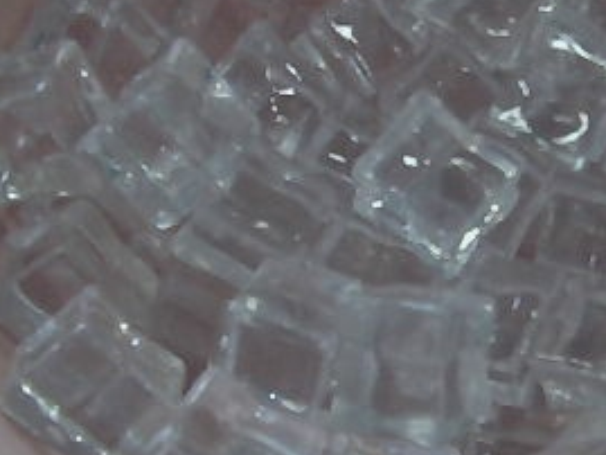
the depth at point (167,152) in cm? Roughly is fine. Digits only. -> 20
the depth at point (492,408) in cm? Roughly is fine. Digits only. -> 18
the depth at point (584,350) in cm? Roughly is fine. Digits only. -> 19
